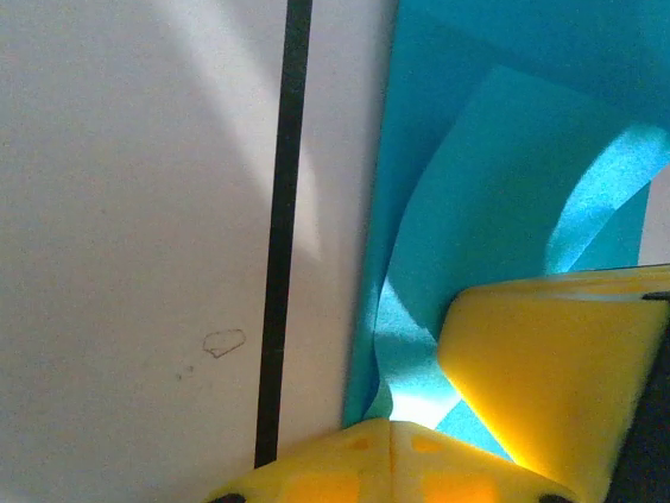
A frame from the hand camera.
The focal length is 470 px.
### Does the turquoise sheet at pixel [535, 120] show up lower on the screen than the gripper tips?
No.

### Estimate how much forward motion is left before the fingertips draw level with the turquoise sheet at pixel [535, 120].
About 1.3 in, forward only.

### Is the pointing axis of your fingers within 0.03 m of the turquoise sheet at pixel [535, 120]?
no

